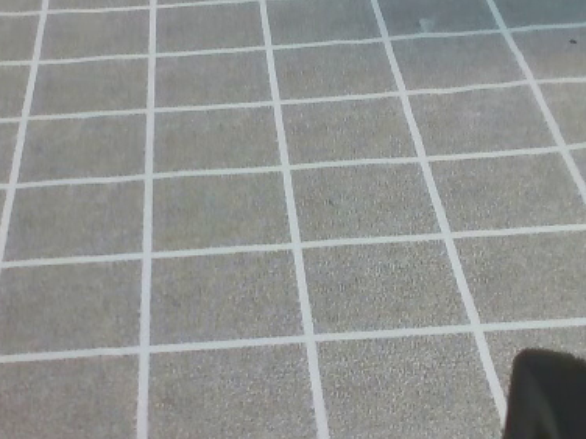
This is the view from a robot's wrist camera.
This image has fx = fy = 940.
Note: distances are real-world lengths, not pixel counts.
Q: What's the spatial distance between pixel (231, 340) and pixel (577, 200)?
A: Just about 12.8 centimeters.
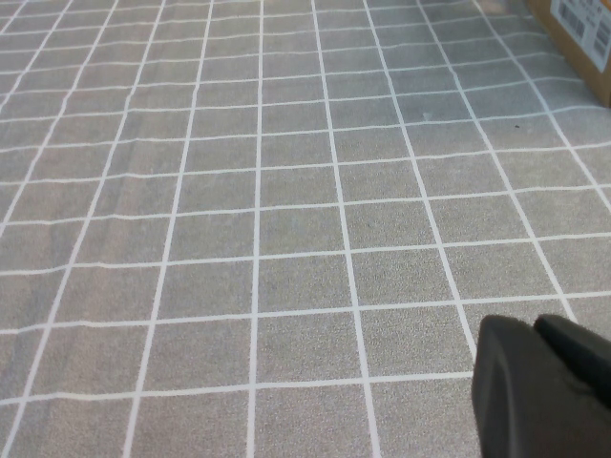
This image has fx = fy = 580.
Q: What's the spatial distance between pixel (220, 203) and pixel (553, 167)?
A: Just about 20.0 centimeters.
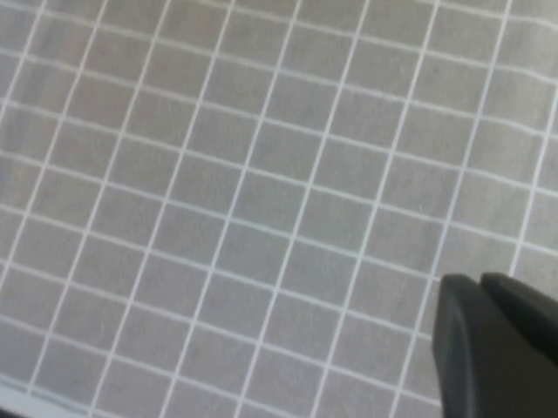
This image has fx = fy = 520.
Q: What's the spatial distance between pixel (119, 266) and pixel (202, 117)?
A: Just about 12.3 centimeters.
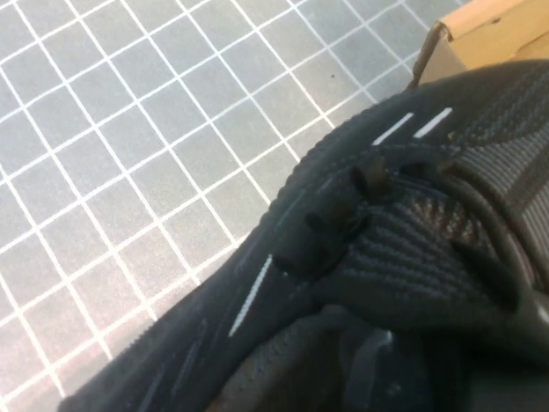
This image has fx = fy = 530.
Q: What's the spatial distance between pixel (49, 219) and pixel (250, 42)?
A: Just about 21.7 centimeters.
